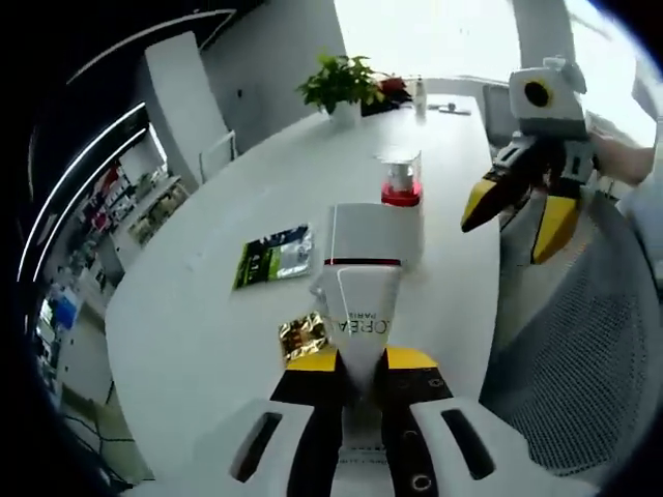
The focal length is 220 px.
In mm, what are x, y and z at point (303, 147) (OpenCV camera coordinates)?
(-194, -412, 764)

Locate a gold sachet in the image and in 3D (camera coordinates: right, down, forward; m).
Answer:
[301,333], at (-0.064, 0.100, 0.258)

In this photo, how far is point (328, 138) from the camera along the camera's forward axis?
77.9 cm

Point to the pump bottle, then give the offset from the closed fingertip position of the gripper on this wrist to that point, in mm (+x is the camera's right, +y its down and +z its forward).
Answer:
(400, 177), offset (44, -117, 57)

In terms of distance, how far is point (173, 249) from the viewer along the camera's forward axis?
0.512 m

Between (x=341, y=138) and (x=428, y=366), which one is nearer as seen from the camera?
(x=428, y=366)

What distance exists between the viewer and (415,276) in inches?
11.01

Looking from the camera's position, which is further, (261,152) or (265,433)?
(261,152)

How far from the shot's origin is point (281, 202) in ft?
1.619

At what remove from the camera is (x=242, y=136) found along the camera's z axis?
2.451 m

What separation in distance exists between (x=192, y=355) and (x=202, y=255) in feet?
0.851

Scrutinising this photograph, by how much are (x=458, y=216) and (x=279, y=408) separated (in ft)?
1.189

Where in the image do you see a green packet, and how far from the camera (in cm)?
[274, 254], 36.7 cm

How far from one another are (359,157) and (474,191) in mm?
477

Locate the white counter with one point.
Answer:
[197, 311]

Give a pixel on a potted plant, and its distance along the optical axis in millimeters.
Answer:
[340, 83], 704 millimeters

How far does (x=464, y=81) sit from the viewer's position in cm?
132.0

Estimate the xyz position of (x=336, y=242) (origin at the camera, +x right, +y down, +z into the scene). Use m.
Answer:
(-0.009, -0.006, 0.114)

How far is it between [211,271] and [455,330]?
0.443 meters

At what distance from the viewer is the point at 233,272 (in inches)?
14.45

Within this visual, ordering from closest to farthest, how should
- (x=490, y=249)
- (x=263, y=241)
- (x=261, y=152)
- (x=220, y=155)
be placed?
1. (x=490, y=249)
2. (x=263, y=241)
3. (x=261, y=152)
4. (x=220, y=155)

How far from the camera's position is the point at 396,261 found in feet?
0.363
